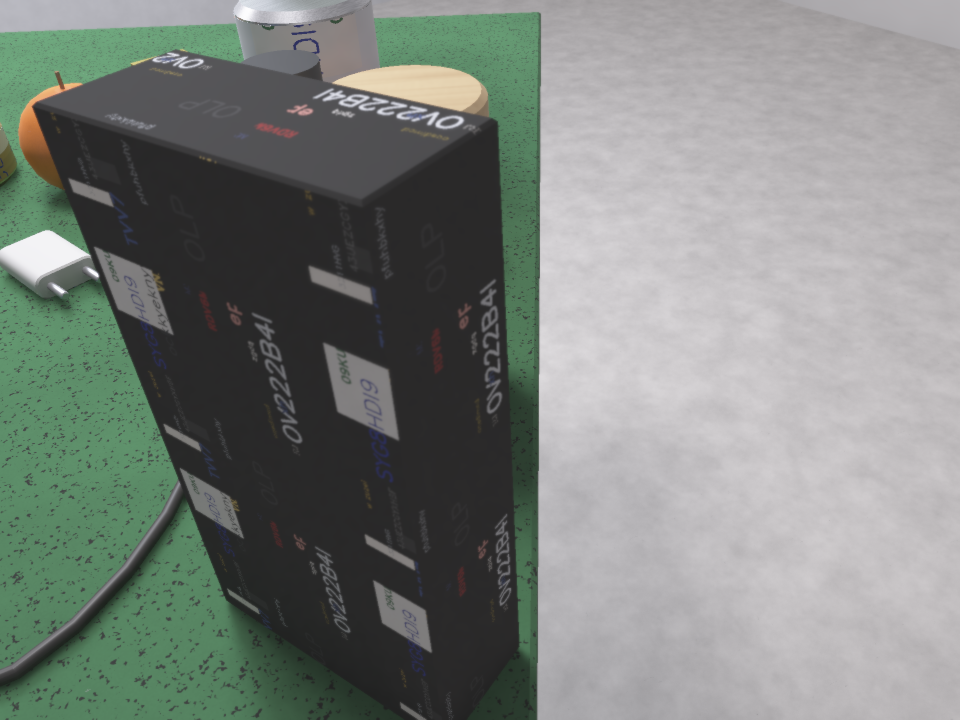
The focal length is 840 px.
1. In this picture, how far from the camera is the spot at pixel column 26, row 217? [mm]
around 501 mm
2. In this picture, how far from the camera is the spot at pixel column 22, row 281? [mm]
around 430 mm
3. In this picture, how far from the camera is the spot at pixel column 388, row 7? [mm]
around 3382 mm
